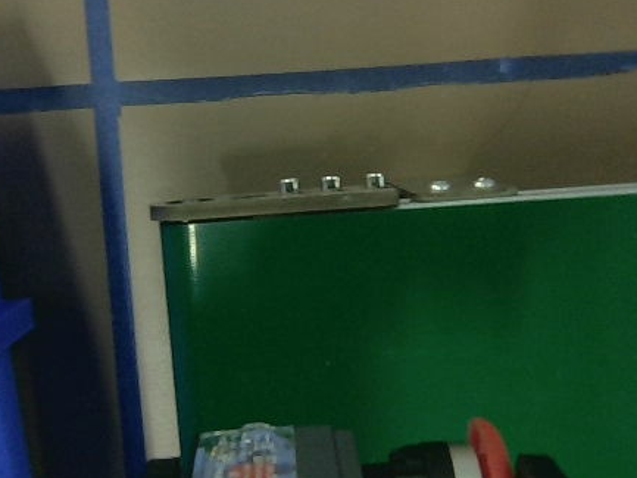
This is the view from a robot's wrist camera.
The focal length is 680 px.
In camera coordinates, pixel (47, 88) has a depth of 0.268 m.
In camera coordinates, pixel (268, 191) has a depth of 0.276 m.
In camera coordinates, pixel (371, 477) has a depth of 0.157 m.
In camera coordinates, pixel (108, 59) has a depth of 0.266 m.
